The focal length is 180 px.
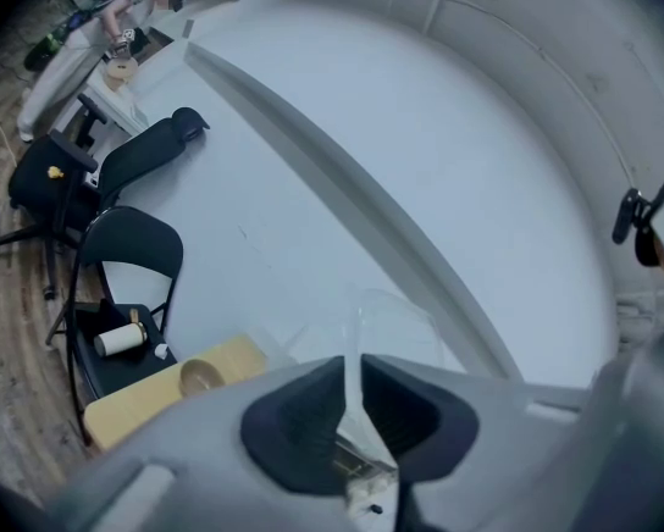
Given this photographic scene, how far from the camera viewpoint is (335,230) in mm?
801

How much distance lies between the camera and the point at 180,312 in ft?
2.394

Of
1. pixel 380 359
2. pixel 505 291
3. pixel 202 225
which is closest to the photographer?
pixel 380 359

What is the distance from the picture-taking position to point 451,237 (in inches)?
25.19

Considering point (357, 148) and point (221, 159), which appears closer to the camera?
point (357, 148)

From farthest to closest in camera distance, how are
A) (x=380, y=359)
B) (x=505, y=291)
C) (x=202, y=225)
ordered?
(x=202, y=225) > (x=505, y=291) > (x=380, y=359)

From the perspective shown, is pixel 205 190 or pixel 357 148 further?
pixel 205 190

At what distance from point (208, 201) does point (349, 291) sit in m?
0.797

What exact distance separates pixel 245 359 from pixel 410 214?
828 mm

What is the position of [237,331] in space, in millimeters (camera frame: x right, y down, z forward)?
(-413, 282, 736)

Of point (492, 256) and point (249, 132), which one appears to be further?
point (249, 132)

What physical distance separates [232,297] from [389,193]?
2.545ft

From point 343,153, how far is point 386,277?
562mm

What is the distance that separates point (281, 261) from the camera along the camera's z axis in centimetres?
77.3

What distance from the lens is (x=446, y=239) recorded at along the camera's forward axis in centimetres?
63.9

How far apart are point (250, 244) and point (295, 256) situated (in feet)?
0.687

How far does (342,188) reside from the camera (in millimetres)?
824

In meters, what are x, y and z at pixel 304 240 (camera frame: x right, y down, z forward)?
(-0.119, -0.108, 0.788)

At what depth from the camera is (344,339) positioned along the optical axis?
75.2cm

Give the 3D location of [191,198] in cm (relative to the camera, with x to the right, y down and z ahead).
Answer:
(-71.4, -34.0, 78.4)

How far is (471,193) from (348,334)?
2.721 ft

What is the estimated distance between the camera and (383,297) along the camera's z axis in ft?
2.546

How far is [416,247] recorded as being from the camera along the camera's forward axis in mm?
752
